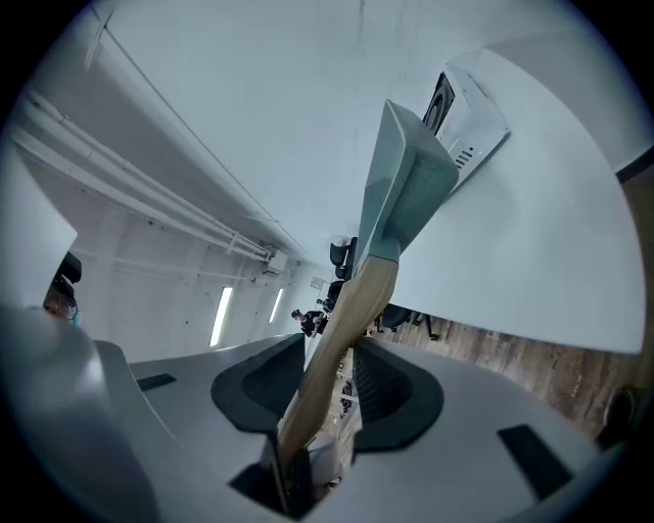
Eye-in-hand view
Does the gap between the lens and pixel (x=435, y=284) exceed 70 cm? Nope.
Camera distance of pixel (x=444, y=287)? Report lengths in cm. About 28.3 cm.
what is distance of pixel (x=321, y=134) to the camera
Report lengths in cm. About 59.5 cm.
